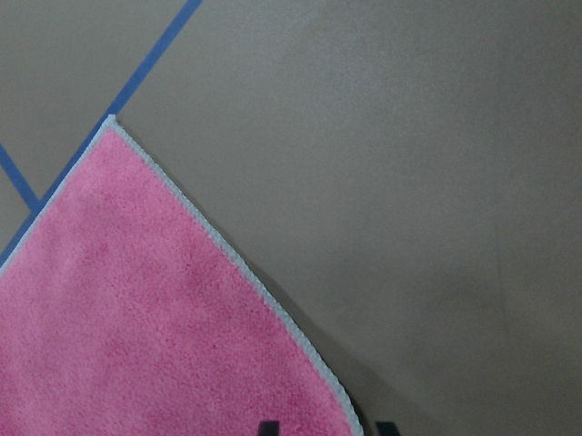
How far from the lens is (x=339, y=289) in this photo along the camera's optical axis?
0.194 metres

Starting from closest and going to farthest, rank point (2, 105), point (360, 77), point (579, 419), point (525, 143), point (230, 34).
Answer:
point (579, 419) < point (525, 143) < point (360, 77) < point (230, 34) < point (2, 105)

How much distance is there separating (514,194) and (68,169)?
263 millimetres

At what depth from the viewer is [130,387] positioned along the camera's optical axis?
0.746ft

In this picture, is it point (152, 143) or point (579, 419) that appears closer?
point (579, 419)

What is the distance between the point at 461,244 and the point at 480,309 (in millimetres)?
27

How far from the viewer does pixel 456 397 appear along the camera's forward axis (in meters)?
0.168

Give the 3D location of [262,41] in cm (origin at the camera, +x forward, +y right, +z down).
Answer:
(23.2, -1.6, -9.7)

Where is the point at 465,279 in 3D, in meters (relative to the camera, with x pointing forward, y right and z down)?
(0.174, 0.072, 0.026)

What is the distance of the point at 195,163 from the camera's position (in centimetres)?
23.7

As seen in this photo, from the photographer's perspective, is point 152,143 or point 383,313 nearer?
point 383,313

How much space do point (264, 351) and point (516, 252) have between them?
0.119m

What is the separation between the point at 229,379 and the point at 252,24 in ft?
0.626

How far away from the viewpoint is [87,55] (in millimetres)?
288

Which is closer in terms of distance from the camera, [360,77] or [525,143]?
[525,143]

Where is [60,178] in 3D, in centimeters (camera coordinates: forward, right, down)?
(28.0, -15.4, -2.6)

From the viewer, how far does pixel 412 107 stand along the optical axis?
0.634 ft

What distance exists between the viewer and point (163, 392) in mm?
218

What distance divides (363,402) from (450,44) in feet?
0.542

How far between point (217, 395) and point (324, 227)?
98 millimetres

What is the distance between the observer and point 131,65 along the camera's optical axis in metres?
0.269

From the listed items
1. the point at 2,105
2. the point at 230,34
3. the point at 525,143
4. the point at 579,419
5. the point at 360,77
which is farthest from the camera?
the point at 2,105

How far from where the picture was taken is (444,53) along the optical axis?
0.191 metres
